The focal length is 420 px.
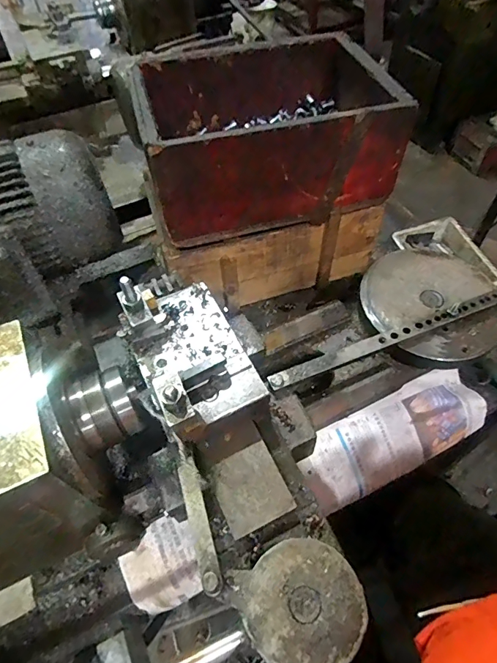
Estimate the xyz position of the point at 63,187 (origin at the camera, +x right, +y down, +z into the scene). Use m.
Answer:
(-0.246, -0.192, 0.557)

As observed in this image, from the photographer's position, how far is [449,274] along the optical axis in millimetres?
597

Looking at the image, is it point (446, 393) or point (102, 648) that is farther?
point (446, 393)

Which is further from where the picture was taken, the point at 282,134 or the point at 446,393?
the point at 446,393

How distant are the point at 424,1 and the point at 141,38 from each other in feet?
4.937

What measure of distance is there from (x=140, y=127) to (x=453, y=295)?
1.524 ft

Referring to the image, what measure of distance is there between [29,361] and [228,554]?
25.7 centimetres

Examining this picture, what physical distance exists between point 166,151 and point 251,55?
29.3 cm

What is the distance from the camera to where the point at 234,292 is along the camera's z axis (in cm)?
70.7

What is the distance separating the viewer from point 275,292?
0.749 meters

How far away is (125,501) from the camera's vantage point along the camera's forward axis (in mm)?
446

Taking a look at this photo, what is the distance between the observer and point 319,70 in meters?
0.692

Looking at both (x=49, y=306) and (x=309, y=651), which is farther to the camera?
(x=49, y=306)

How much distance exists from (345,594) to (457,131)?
235.9cm

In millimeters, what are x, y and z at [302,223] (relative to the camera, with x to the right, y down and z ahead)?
(82, -163, 633)

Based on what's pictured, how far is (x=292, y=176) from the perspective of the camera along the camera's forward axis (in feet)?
1.826

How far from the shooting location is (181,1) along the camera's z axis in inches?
41.80

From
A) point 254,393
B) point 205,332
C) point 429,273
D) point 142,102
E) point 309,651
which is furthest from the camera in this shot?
point 429,273

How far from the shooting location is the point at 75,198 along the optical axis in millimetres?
565

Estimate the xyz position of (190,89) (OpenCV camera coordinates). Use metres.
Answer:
(-0.091, -0.383, 0.659)

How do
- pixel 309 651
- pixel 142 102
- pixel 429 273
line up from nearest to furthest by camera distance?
pixel 309 651 < pixel 142 102 < pixel 429 273

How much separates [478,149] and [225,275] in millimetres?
2062

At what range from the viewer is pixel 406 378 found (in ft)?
1.768
